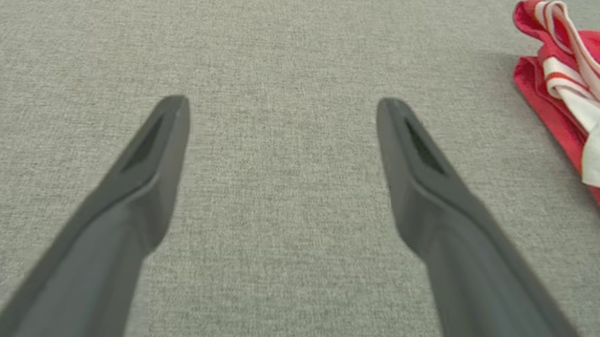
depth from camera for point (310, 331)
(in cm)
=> Around 18.6 cm
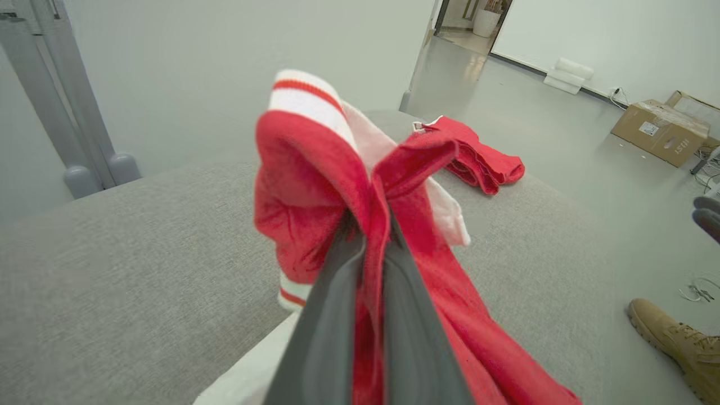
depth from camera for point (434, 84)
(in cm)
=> Around 228.3 cm
